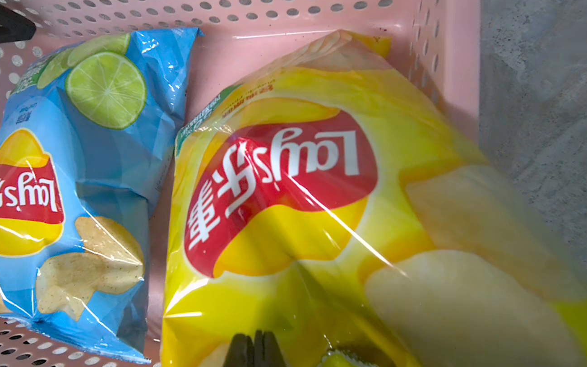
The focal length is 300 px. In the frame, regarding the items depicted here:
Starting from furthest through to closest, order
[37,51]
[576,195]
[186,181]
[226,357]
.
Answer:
[37,51], [576,195], [186,181], [226,357]

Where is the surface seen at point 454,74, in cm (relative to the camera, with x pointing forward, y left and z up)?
(13.0, -6.2, 4.0)

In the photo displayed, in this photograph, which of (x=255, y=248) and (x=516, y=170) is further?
(x=516, y=170)

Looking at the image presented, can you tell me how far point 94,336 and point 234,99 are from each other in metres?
0.152

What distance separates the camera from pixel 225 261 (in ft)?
0.313

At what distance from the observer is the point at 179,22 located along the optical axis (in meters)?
0.210

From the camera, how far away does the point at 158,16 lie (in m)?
0.205

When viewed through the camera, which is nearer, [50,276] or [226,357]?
[226,357]

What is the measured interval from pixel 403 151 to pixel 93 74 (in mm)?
183

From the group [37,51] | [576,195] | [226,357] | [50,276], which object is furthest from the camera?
[37,51]

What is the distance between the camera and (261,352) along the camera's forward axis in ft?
0.277

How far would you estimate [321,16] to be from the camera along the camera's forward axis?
0.203m

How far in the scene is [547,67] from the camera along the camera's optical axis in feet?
0.674

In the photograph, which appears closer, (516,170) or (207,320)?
(207,320)

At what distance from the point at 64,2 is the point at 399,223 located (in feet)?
0.852

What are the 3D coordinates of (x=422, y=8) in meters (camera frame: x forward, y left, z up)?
(0.174, -0.067, 0.088)

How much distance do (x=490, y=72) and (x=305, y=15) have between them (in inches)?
4.73

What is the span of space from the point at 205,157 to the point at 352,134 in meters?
0.054

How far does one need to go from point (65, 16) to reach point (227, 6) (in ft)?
0.442

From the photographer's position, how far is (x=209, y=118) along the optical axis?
0.423ft

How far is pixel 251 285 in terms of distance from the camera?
0.306 ft

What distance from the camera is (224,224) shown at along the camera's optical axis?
0.099m

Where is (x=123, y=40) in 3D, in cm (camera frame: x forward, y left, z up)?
(18.2, 11.2, 8.7)
